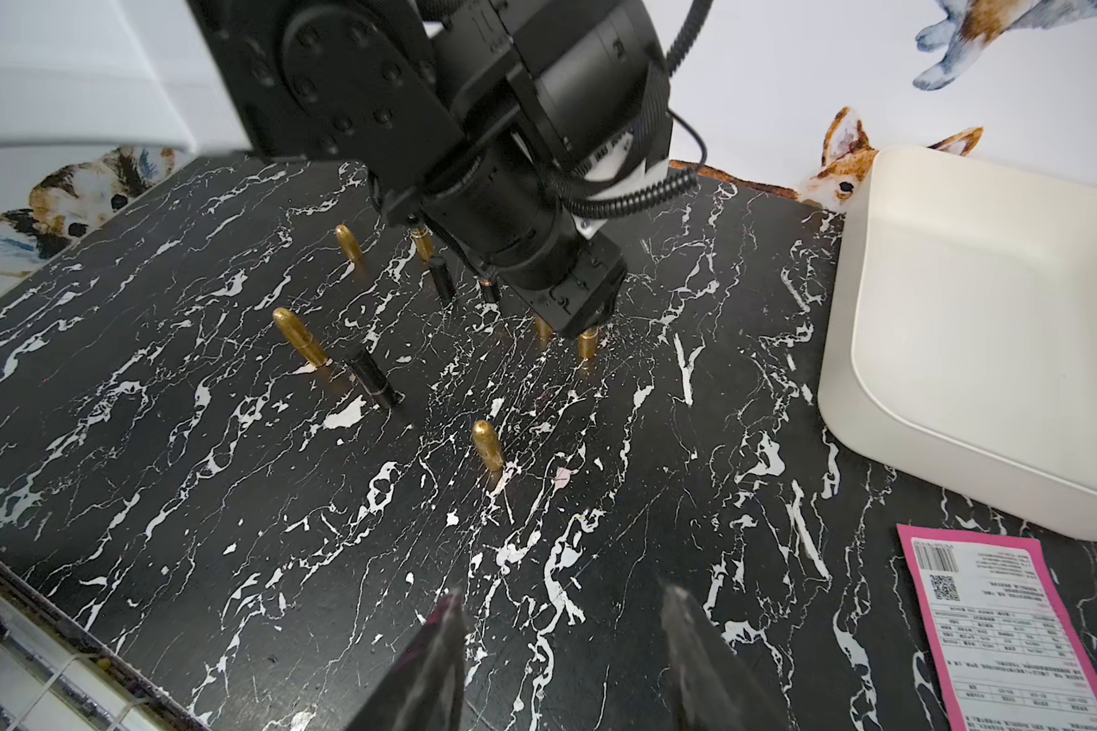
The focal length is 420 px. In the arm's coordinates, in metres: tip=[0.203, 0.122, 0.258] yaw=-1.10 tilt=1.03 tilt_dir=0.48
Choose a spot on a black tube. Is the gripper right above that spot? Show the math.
Black tube: pixel (370, 379)
Going straight down, the gripper lands at: (575, 644)
Gap right in the image ≈ -0.180 m
Gap up in the image ≈ 0.185 m
Image right, in the arm's axes = (cos(yaw), sin(yaw)) = (cos(-1.10), sin(-1.10)) = (0.454, -0.891)
Image up, in the arm's axes = (-sin(yaw), cos(yaw)) = (0.891, 0.454)
Move = gap right × image right + gap up × image up = -0.180 × (0.454, -0.891) + 0.185 × (0.891, 0.454) = (0.083, 0.244) m
Goal = tip + move = (0.203, 0.122) + (0.083, 0.244) = (0.286, 0.366) m
Distance to move = √(0.083² + 0.244²) = 0.258 m
Lined up (within 0.02 m)? 0.258 ≥ 0.02, so no
